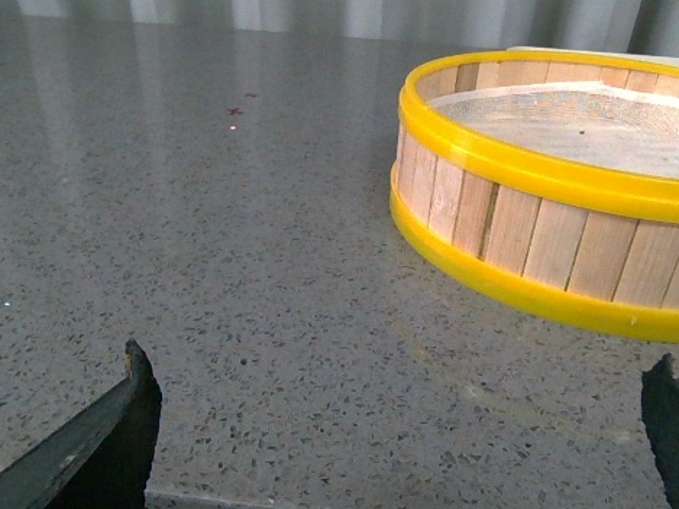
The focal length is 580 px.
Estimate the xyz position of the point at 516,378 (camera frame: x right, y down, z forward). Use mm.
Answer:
(63, 44, 205)

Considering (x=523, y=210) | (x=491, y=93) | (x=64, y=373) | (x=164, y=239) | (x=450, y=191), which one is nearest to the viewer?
(x=64, y=373)

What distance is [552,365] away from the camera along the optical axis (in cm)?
21.2

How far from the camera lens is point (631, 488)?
16.6 cm

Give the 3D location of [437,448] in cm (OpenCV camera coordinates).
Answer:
(3.0, 6.0, 17.6)

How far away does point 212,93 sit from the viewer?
50.6 centimetres

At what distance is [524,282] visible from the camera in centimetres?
23.3

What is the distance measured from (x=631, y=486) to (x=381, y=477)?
0.07m

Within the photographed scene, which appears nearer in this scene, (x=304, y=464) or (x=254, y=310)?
(x=304, y=464)

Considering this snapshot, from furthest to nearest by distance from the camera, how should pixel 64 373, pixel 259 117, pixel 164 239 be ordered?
1. pixel 259 117
2. pixel 164 239
3. pixel 64 373

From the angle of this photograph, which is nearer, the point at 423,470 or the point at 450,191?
the point at 423,470

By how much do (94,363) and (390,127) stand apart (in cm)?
30.2

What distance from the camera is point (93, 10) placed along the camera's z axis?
801 millimetres

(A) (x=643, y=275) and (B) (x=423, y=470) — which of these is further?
(A) (x=643, y=275)

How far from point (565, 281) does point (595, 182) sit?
0.141ft

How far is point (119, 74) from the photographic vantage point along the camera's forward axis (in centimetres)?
55.2

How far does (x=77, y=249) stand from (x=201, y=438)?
0.450 feet

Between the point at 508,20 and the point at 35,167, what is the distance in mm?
595

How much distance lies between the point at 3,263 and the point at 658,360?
10.90 inches

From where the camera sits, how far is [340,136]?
0.42m

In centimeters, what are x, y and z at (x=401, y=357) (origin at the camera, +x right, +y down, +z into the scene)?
(2.3, 3.8, 21.2)

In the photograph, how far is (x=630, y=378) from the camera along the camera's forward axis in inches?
8.17

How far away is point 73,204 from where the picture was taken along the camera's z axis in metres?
0.31
